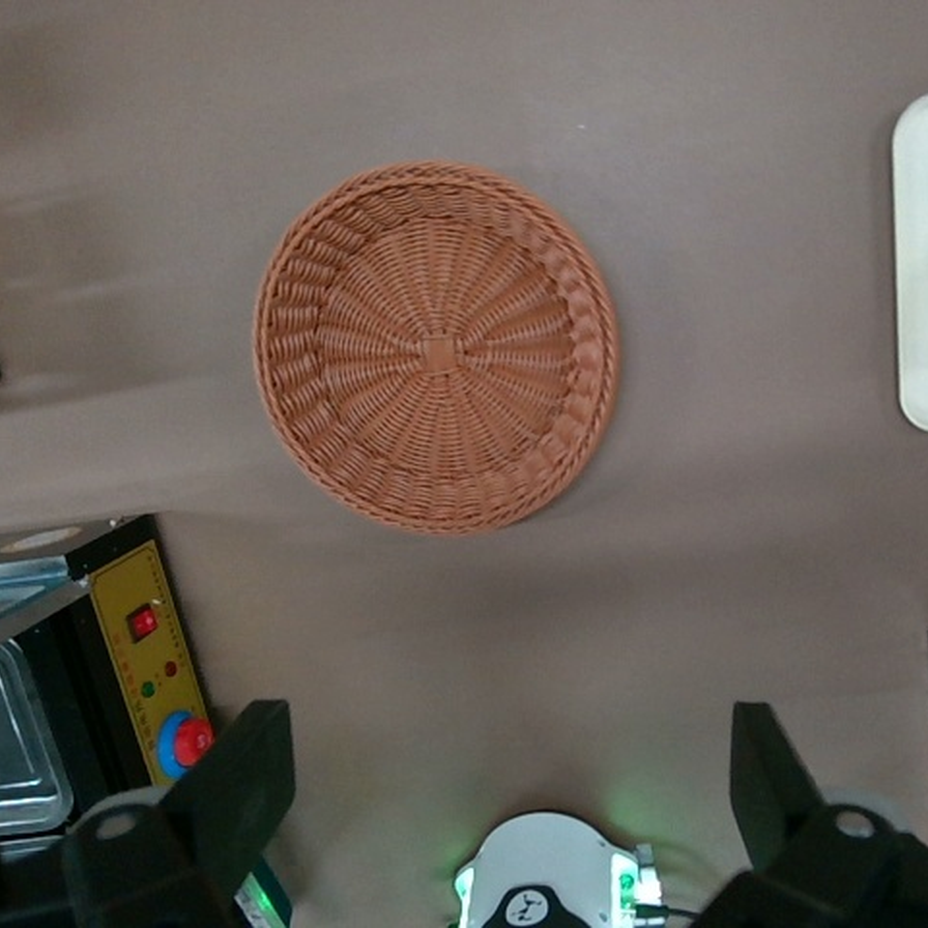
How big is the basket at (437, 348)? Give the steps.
Real size ≈ 28.9 cm
Edges: (435, 163), (435, 532)
Size in the image = 532 − 163 = 369 px
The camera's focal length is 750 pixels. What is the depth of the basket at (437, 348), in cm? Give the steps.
Distance from the camera = focal length × real size / size in the image = 750 × 28.9 / 369 = 58.7 cm
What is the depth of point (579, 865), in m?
0.697
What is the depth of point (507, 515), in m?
0.621
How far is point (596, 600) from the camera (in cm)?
69.1
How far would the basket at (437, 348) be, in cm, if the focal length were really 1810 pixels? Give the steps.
Distance from the camera = focal length × real size / size in the image = 1810 × 28.9 / 369 = 141.8 cm
